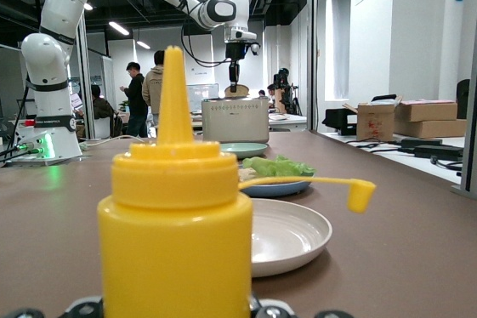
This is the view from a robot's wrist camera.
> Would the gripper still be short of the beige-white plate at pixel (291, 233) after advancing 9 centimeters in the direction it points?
yep
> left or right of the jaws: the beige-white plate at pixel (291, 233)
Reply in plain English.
With respect to the fingers, the beige-white plate at pixel (291, 233) is located on the right.
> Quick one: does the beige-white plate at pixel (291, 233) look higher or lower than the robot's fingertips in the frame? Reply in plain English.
The beige-white plate at pixel (291, 233) is higher in the frame.
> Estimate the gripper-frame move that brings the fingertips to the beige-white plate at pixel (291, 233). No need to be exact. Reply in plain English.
Measured from the fingertips in the tool frame, the beige-white plate at pixel (291, 233) lies 11 centimeters right, 5 centimeters down and 22 centimeters forward.
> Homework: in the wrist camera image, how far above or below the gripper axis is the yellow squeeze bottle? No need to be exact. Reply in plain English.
In the gripper frame, the vertical correction needed to align with the yellow squeeze bottle is 5 centimeters up.
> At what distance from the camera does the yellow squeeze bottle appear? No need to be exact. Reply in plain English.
The distance from the camera to the yellow squeeze bottle is 9 centimeters.
